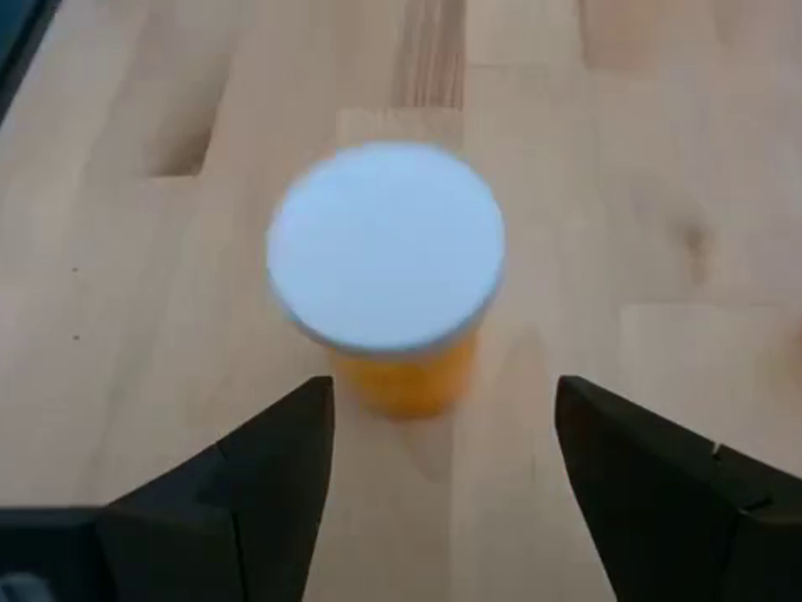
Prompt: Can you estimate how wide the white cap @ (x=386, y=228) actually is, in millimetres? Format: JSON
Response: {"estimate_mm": 42}

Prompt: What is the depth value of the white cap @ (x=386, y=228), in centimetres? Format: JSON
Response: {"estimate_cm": 9.8}

